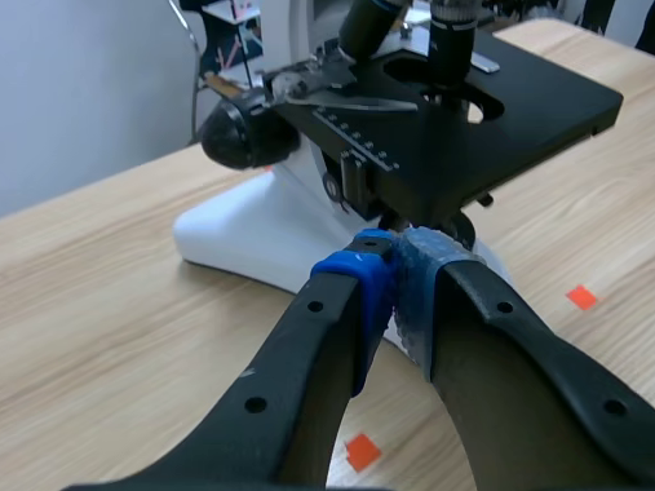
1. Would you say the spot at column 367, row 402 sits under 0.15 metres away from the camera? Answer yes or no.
no
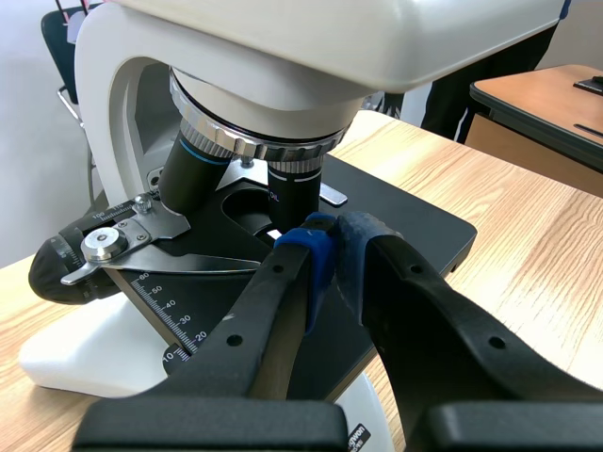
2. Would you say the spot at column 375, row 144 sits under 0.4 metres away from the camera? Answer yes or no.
no
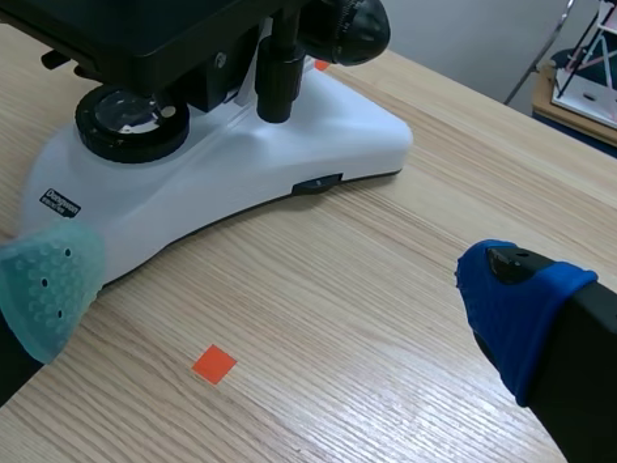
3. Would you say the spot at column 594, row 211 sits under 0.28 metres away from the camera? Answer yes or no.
no
